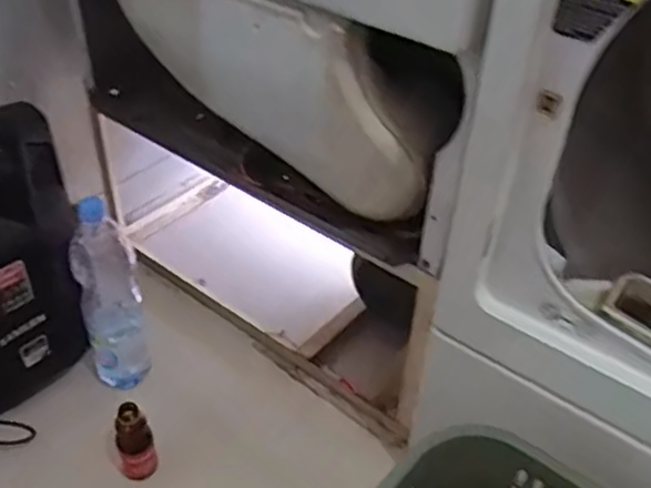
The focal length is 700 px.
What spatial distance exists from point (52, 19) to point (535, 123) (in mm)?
1245

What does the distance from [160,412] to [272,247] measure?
431 millimetres

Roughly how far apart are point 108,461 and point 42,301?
28.6cm

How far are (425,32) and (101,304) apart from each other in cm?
77.3

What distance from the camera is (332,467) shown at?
3.808 ft

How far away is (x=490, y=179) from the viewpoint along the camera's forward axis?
2.309ft

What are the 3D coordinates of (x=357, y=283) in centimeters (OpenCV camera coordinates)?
(6.0, 7.4, 131.9)

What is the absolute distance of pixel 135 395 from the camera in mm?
1220

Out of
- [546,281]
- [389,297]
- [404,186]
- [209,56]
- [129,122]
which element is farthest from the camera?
[129,122]

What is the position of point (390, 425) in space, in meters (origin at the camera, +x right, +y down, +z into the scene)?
(0.113, 0.314, 1.211)

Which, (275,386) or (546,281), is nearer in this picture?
(546,281)

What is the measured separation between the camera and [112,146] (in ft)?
5.143

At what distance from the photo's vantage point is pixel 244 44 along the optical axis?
93.1 cm

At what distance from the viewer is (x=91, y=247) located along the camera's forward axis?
1117mm

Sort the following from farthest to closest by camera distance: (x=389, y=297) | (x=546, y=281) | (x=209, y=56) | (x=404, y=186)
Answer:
1. (x=389, y=297)
2. (x=209, y=56)
3. (x=404, y=186)
4. (x=546, y=281)

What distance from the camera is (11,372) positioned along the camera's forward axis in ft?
3.699

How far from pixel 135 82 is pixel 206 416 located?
0.670 metres

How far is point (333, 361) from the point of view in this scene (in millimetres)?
1285

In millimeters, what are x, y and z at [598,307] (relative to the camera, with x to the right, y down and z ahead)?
(283, 66, 734)

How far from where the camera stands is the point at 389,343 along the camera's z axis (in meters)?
1.348

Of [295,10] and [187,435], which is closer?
[295,10]

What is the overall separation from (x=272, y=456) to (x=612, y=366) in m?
0.633
